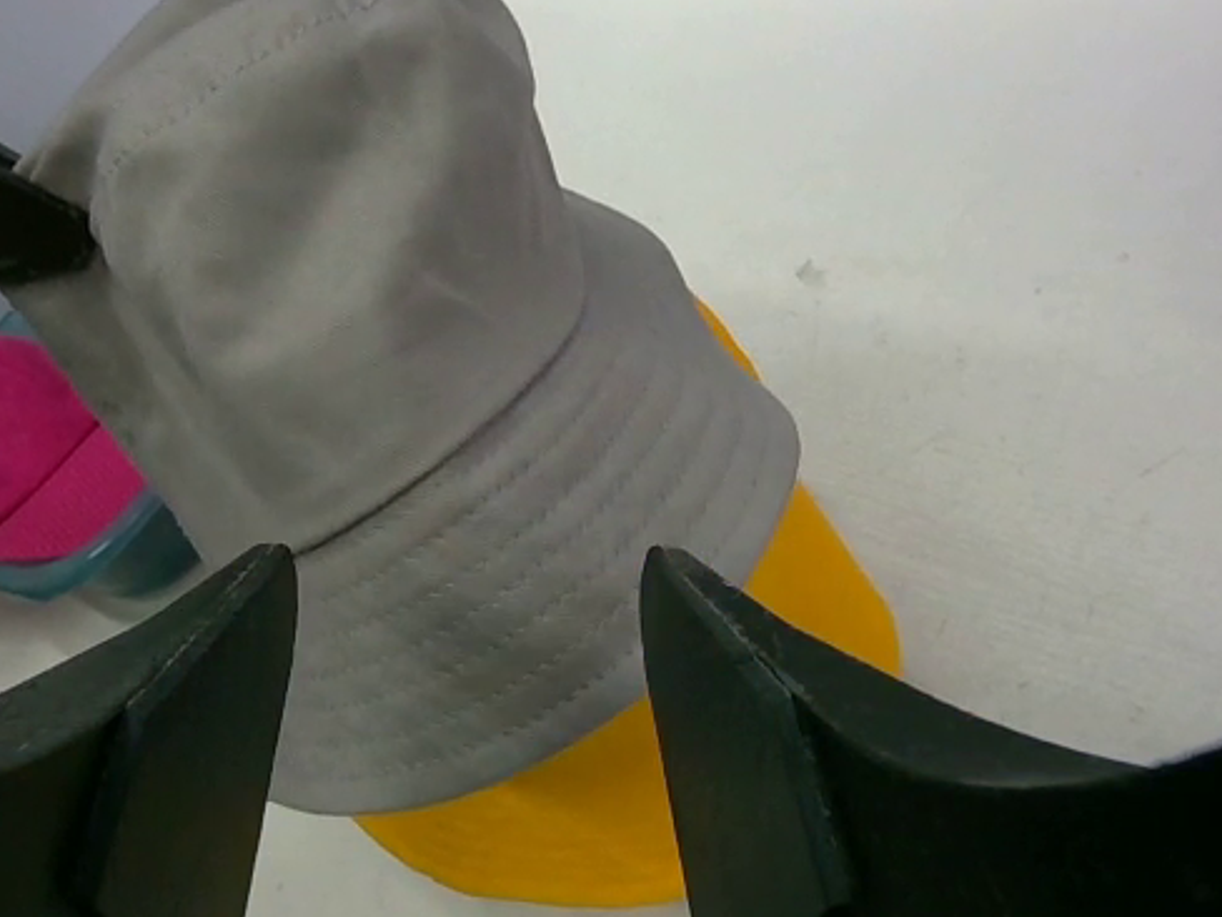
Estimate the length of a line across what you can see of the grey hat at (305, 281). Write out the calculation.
Real size: about 16.1 cm
Opposite edges: (133, 33), (607, 717)
Size in pixels = sqrt((607 - 133)^2 + (717 - 33)^2) = 832 px
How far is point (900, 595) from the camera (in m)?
0.41
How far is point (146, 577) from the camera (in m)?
0.57
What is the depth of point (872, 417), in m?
0.46
